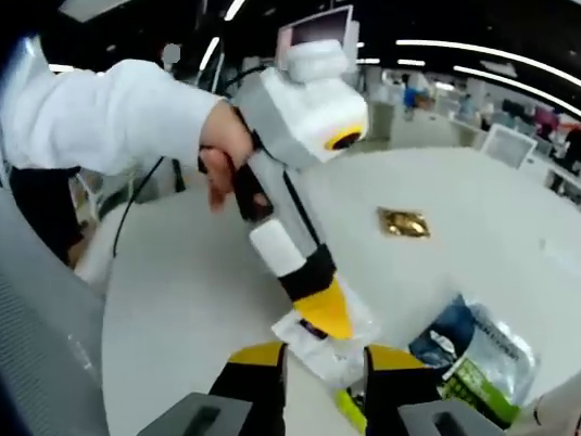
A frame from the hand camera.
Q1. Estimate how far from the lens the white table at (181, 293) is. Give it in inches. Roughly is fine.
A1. 8 in.

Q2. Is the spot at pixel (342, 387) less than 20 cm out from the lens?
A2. Yep.

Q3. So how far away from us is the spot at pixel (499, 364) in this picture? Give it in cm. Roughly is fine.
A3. 9 cm.

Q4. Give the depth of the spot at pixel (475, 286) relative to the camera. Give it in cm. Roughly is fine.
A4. 17 cm.

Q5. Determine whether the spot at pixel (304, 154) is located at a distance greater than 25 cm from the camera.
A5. Nope.

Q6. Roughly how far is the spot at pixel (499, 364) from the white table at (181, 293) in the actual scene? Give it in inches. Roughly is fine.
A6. 11 in.

